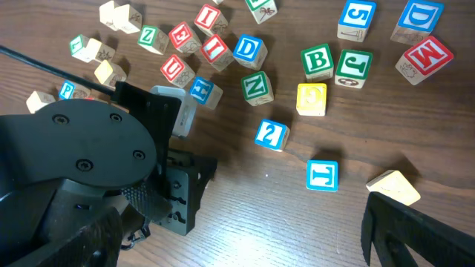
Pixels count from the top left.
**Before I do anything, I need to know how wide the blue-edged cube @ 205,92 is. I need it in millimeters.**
40 mm.

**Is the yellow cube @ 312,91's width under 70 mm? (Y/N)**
Y.

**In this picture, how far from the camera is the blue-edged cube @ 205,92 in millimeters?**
306 mm.

